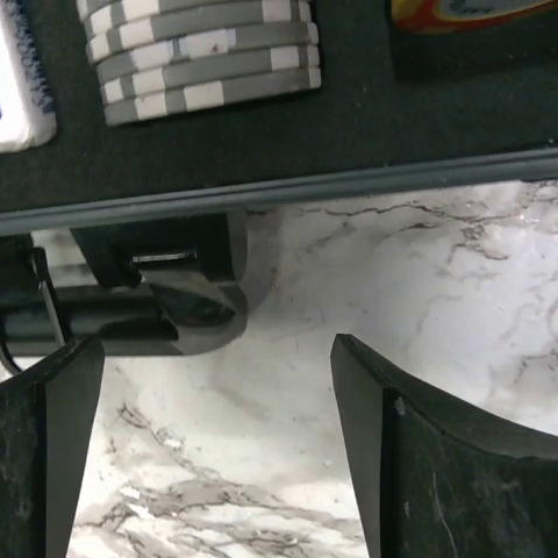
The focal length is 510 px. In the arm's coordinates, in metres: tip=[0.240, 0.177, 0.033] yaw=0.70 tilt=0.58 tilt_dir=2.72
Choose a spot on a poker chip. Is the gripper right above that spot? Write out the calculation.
Poker chip: pixel (224, 92)
Going straight down, the gripper lands at: (219, 345)
Gap right in the image ≈ 0.019 m
Gap up in the image ≈ 0.070 m
Image right, in the arm's axes = (cos(yaw), sin(yaw)) = (cos(0.70), sin(0.70)) = (0.765, 0.644)
Image up, in the arm's axes = (-sin(yaw), cos(yaw)) = (-0.644, 0.765)
Move = gap right · image right + gap up · image up = 0.019 · (0.765, 0.644) + 0.070 · (-0.644, 0.765) = (-0.031, 0.066) m
Target = tip + move = (0.240, 0.177) + (-0.031, 0.066) = (0.209, 0.243) m
Distance to move = √((-0.031)² + 0.066²) = 0.073 m
Lined up (within 0.02 m)? 0.073 ≥ 0.02, so no
